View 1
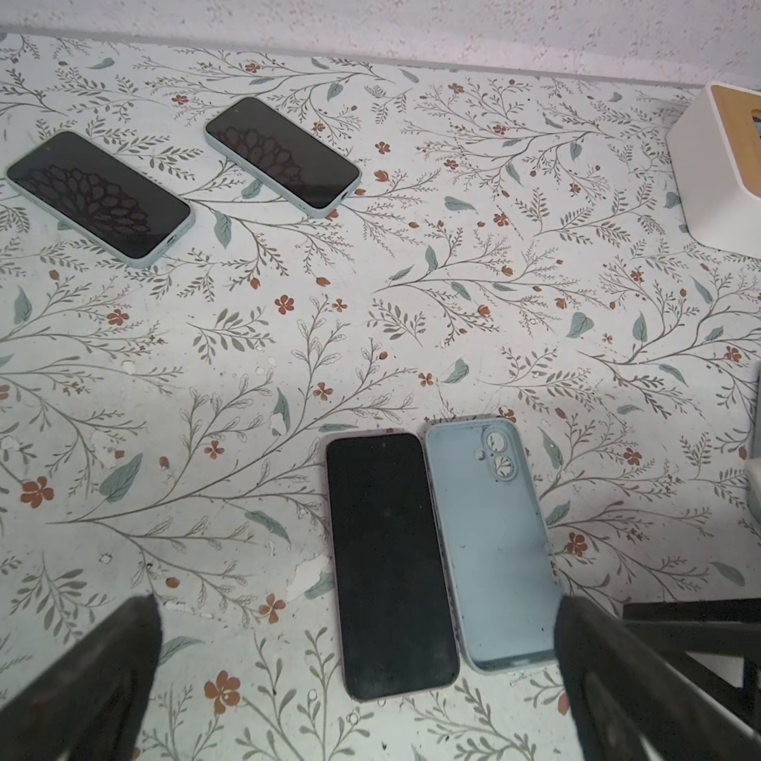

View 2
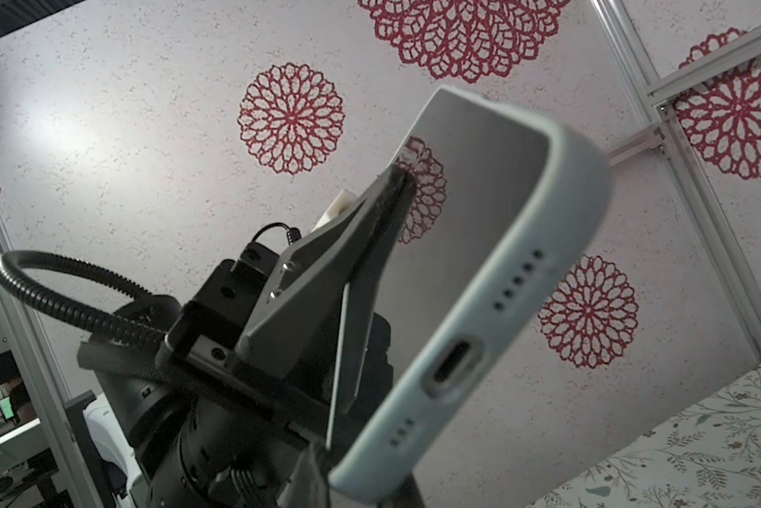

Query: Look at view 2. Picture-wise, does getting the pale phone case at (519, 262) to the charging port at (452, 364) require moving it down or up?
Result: down
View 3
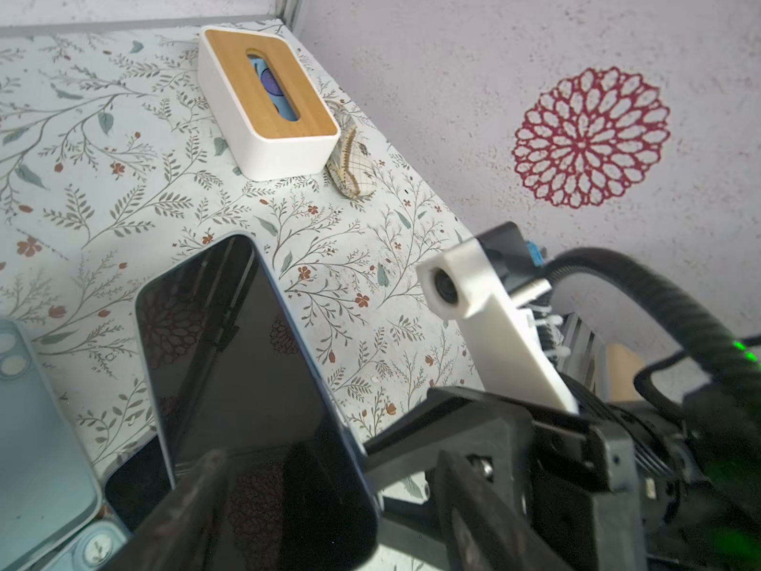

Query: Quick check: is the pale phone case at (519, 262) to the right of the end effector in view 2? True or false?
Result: true
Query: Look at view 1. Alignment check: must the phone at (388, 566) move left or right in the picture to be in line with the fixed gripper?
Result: left
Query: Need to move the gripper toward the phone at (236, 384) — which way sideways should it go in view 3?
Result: left
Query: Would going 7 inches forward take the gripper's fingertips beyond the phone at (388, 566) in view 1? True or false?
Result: true
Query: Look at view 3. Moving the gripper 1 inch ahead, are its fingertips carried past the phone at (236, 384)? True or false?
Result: false
